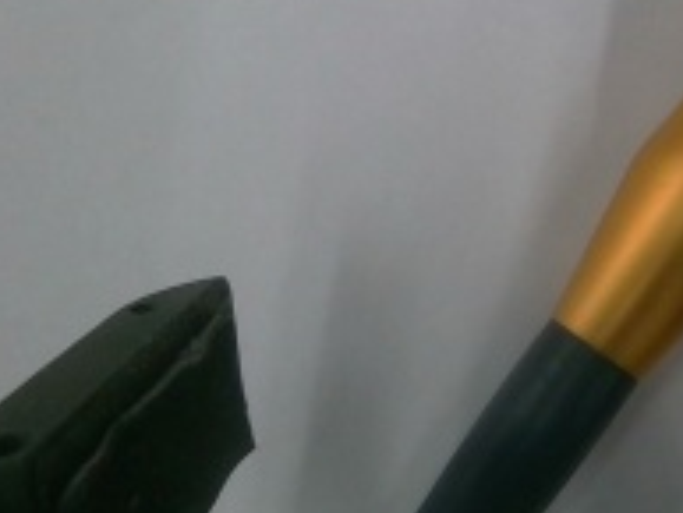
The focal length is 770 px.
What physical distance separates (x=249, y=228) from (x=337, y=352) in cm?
2.6

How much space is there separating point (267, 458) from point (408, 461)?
24 millimetres

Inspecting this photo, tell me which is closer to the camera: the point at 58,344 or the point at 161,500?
the point at 161,500

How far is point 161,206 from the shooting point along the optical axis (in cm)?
14.1

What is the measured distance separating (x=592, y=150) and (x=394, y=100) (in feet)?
0.118

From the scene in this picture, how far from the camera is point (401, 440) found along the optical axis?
0.131 metres

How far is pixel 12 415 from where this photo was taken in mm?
70

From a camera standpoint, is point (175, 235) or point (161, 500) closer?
point (161, 500)

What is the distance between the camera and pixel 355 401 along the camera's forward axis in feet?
0.436

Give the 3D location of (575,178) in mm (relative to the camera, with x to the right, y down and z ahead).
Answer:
(41, -14, 130)

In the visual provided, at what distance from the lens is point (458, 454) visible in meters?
0.118

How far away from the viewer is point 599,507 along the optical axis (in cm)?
12.5

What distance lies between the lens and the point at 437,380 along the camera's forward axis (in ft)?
0.430

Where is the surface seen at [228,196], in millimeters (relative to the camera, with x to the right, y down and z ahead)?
(-18, -10, 139)

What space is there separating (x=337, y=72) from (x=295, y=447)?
65 mm

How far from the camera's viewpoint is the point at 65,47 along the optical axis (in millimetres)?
146

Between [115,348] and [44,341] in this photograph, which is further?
[44,341]

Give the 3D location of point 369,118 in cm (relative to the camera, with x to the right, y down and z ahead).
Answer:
(0.5, -2.4, 13.6)

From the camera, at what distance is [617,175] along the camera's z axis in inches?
5.06

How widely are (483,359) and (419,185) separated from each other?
32 millimetres

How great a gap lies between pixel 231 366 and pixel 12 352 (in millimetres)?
65
